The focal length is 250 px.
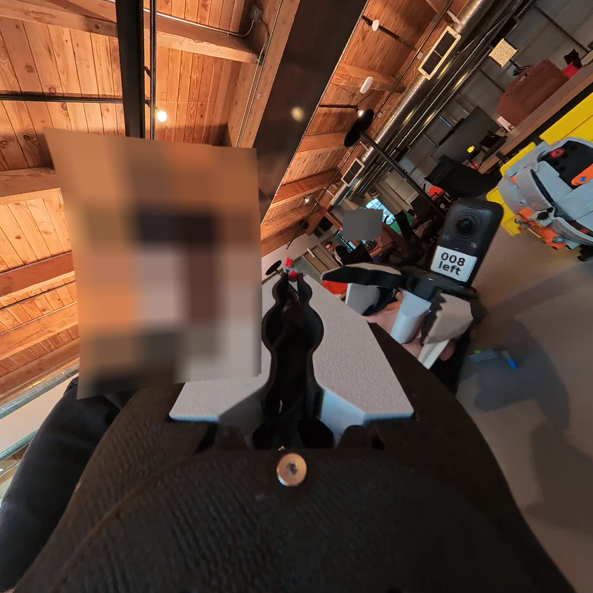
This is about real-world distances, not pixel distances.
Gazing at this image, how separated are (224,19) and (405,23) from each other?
3.983m

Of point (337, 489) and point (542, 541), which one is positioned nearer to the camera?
point (337, 489)

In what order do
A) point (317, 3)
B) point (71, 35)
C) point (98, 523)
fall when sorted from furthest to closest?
point (317, 3) → point (71, 35) → point (98, 523)

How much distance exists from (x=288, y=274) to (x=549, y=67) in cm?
296.5

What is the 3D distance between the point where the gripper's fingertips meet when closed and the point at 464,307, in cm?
14.3

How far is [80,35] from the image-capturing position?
5.986 ft

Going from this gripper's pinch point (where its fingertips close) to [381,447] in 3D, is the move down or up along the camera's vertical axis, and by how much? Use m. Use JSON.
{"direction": "down", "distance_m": 0.049}

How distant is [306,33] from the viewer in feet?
7.992

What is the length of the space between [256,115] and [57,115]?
1947 mm

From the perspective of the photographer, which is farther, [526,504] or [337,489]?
[526,504]

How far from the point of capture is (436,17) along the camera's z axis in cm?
489.3

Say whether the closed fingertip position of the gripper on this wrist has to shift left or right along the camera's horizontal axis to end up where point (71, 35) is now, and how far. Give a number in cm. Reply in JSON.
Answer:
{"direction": "left", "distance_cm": 162.1}

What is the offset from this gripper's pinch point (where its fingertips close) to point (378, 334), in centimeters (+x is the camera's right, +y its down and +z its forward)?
(3.1, 2.7, -6.3)

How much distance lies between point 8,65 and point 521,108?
3.703 m

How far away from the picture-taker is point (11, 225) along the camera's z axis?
2.457 meters

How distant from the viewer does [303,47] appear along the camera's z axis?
2526mm

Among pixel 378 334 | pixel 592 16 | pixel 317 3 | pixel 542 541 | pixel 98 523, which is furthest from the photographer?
pixel 592 16

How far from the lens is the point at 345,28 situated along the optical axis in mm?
2296

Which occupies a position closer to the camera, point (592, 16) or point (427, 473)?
point (427, 473)

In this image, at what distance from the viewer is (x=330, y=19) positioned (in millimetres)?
2300

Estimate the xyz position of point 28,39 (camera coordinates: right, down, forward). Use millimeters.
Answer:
(-1794, -1721, 1663)

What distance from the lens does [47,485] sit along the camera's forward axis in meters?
0.245

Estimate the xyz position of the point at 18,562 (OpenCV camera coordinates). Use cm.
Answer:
(-23.1, 22.1, 20.7)

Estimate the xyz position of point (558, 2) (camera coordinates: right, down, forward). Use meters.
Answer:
(4.795, -5.370, 4.547)

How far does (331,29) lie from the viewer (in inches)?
92.26

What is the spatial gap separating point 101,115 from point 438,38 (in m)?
5.963

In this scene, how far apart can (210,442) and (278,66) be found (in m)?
3.661
